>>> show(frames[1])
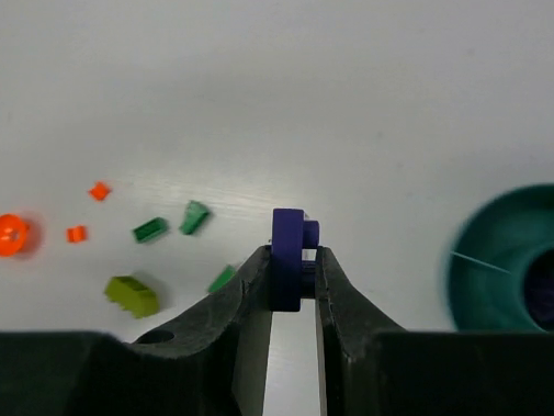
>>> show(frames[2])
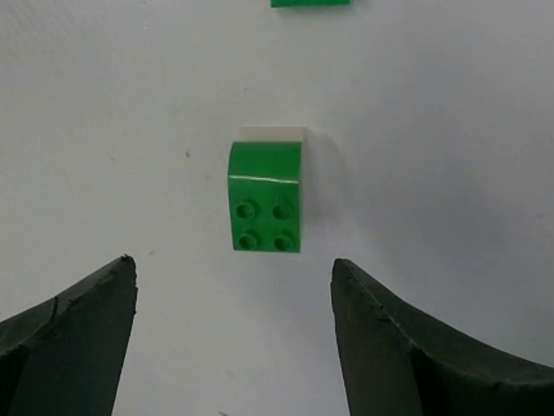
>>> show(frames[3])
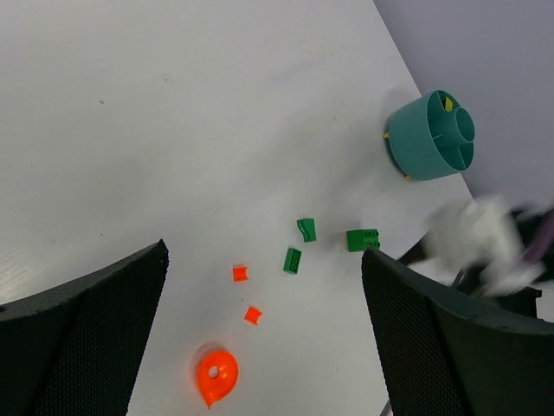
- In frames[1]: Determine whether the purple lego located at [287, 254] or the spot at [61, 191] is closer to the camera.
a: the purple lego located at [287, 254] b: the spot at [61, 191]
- a: the purple lego located at [287, 254]
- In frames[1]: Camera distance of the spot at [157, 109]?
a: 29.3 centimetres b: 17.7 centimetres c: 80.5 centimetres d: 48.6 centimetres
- d: 48.6 centimetres
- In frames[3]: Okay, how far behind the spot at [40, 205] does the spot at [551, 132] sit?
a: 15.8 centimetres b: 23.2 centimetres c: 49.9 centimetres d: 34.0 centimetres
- d: 34.0 centimetres
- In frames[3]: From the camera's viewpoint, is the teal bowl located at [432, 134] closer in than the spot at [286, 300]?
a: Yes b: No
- b: No
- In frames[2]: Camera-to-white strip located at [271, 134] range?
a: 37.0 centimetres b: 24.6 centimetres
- b: 24.6 centimetres
